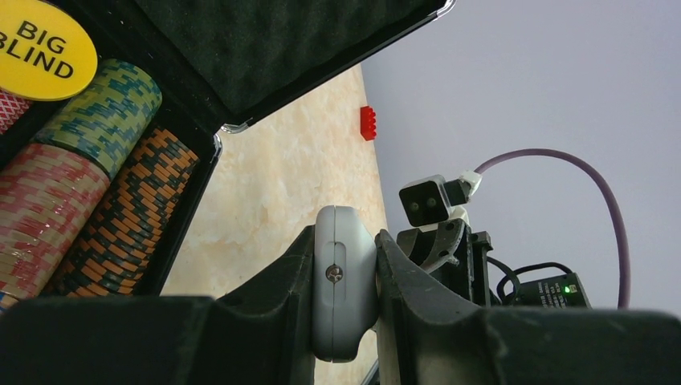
**How distant is the spot at column 595, row 230 from the spot at column 324, row 338 (centimetres)?**
74.1 centimetres

**Give me the depth of the spot at column 324, row 338. Give it in centimetres.**
9.7 centimetres

**I need the actual distance from the spot at column 466, row 131 to the spot at column 330, row 166, not the on-screen one. Give it in centimetres.**
35.7 centimetres

**At what distance from the camera does the spot at column 255, row 161 appear (centimetres)?**
37.3 centimetres

**I need to know which of the spot at column 75, row 259 and the spot at column 466, row 131 is farther from the camera.**
the spot at column 466, row 131

**please estimate depth for the spot at column 330, row 166
Give it in centimetres.**
54.3 centimetres

